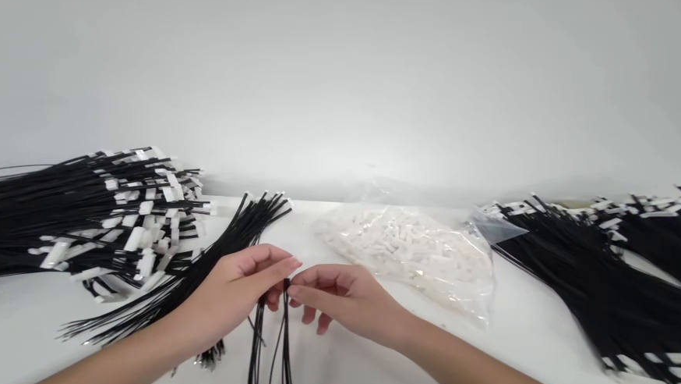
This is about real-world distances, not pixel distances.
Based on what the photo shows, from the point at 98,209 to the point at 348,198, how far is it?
36.7cm

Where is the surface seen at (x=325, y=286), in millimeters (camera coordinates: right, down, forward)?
(-16, 131, 250)

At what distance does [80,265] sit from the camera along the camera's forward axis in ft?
0.77

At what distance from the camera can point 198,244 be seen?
0.33 meters

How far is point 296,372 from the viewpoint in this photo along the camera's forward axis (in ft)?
0.71

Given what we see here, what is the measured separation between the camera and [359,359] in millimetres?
238

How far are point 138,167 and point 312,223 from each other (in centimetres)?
27.2

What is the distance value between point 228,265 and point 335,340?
165 mm

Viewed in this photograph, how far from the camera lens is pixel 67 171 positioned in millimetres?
284

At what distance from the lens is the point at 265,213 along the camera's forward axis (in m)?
0.41

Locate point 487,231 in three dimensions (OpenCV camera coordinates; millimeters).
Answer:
(241, 89, 425)

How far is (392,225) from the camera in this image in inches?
17.62

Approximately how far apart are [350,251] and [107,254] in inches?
11.79

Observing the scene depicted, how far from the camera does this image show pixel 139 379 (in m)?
0.14

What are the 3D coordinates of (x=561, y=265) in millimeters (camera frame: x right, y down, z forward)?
(333, 150, 399)

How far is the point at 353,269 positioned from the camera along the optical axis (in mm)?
235
